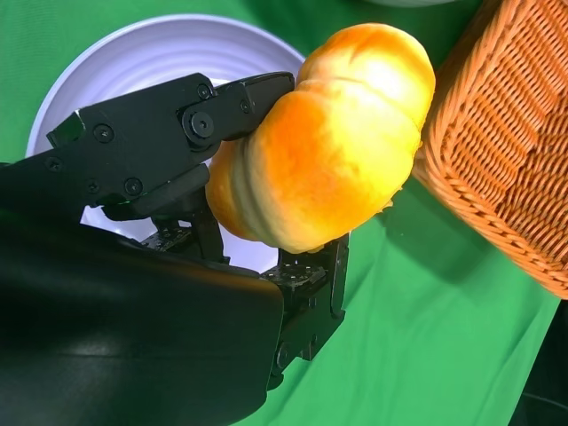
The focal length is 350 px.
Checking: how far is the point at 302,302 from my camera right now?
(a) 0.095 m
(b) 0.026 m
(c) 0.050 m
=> (a) 0.095 m
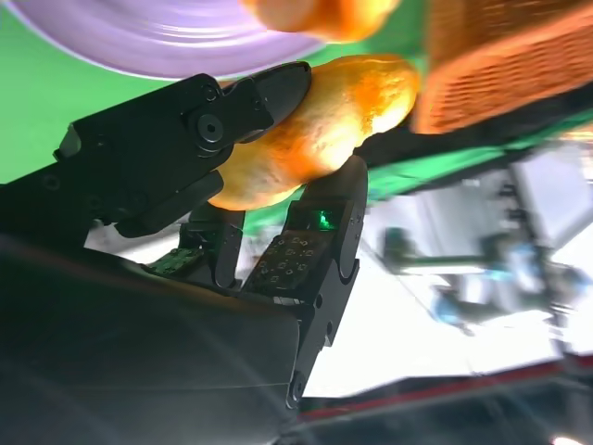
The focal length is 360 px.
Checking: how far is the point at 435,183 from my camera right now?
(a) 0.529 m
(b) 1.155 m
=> (b) 1.155 m
